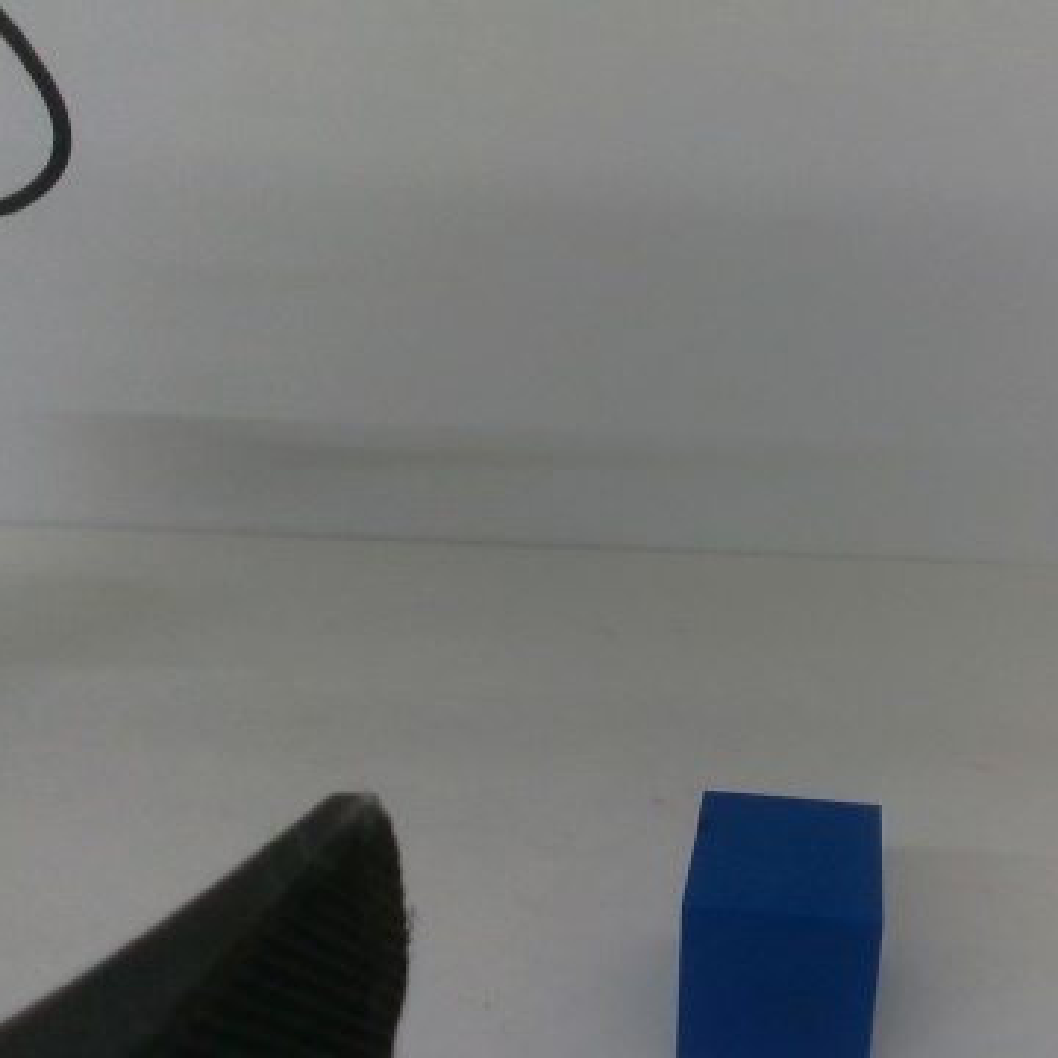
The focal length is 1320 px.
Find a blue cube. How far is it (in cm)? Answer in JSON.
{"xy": [786, 918], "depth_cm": 32.1}
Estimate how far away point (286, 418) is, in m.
0.641
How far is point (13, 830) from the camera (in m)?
0.429
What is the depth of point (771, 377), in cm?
63.1
